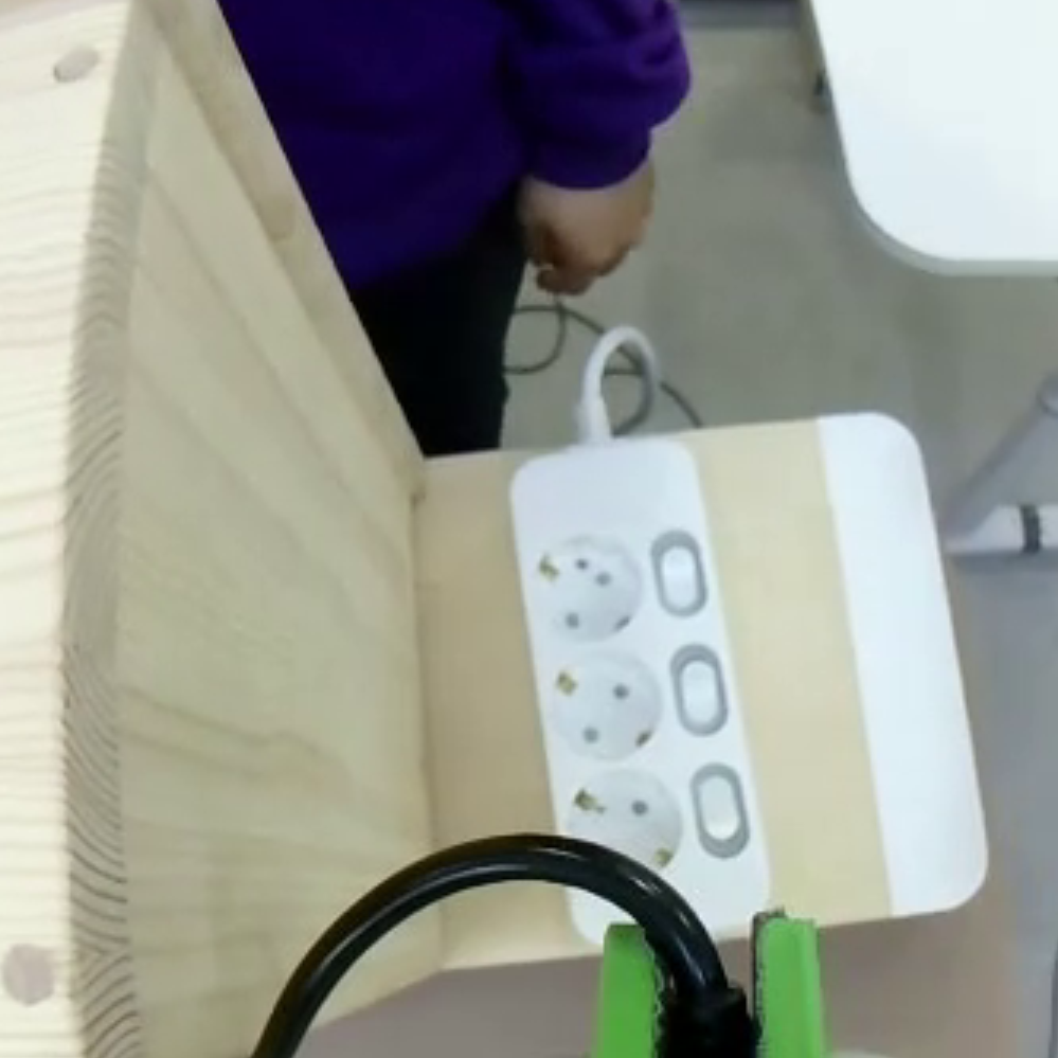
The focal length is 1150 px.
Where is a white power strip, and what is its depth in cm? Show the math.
Location: (649, 751)
Edge pixels: (542, 710), (736, 675)
Size in pixels = √((736 − 542)² + (710 − 675)²) = 197 px
Real size ≈ 6.8 cm
Depth = focal length × real size ÷ size in pixels = 1150 × 6.8 ÷ 197 = 39.7 cm
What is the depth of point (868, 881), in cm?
42.4
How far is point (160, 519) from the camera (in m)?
0.173
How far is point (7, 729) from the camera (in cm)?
13.4
